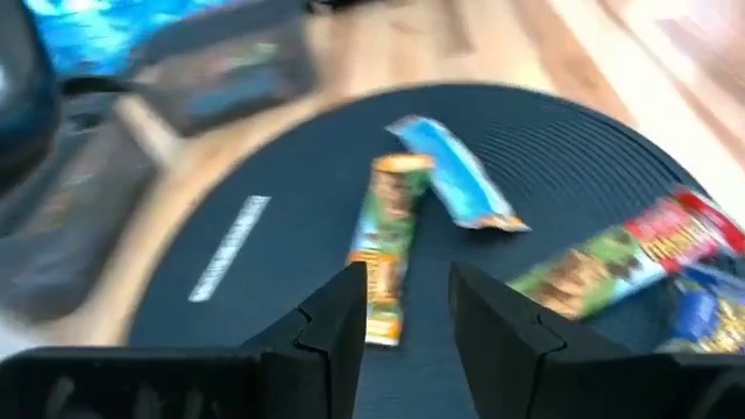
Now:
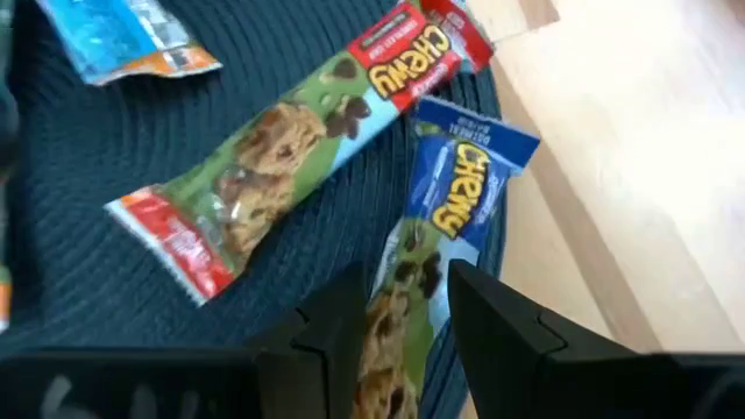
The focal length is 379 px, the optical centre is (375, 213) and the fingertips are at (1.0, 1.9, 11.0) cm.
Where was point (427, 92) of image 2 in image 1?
[690, 262]
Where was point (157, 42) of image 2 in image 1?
[498, 209]
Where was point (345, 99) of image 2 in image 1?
[623, 257]
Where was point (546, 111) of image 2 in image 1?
out of view
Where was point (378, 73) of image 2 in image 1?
[649, 245]
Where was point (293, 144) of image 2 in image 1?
[585, 278]
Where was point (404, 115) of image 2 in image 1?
[667, 276]
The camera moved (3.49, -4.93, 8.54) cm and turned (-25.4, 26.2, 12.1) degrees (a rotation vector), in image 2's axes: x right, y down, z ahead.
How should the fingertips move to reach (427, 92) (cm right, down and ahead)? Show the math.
Match in image 1: (690, 262)
Lens distortion: small
Without the rotation = (690, 262) rotated by (25.4, -26.2, -12.1) degrees = (463, 54)
Shift in y = 54 - 92 = -38 px
Pixels from centre = 54 - 213 = -159 px
Depth = (focal length · move down - pixels from centre · move ahead) / shift = (379 · (-4.93) - (-159) · 8.54) / (-38) = (-1868.47 - (-1357.86)) / (-38) = -510.61 / (-38) = 13.4 cm
Right of the camera = (x - centre x) · depth / focal length = (427 - 375) · 13.4 / 379 = 1.8 cm
Down from the camera = (y - centre y) · depth / focal length = (92 - 213) · 13.4 / 379 = -4.3 cm
From the fingertips = (right, down, depth) - fingertips = (1.8, -4.3, 13.4) - (1.0, 1.9, 11.0) = (0.8, -6.2, 2.4) cm
Would the fingertips close on that exact spot? no
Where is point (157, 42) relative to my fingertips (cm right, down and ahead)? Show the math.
Match in image 1: (498, 209)
Lens distortion: small
Without the rotation = (498, 209) rotated by (25.4, -26.2, -12.1) degrees = (299, 20)
Shift in x = 299 - 157 = 142 px
Pixels from centre = 299 - 375 = -76 px
Depth = (focal length · move right - pixels from centre · move ahead) / shift = (379 · 3.49 - (-76) · 8.54) / 142 = (1322.71 - (-649.04)) / 142 = 1971.75 / 142 = 13.9 cm
Right of the camera ≈ -8.1 cm
Down from the camera ≈ -6.4 cm
From the fingertips = (right, down, depth) - fingertips = (-8.1, -6.4, 13.9) - (1.0, 1.9, 11.0) = (-9.1, -8.3, 2.9) cm
Would the fingertips close on that exact spot? no
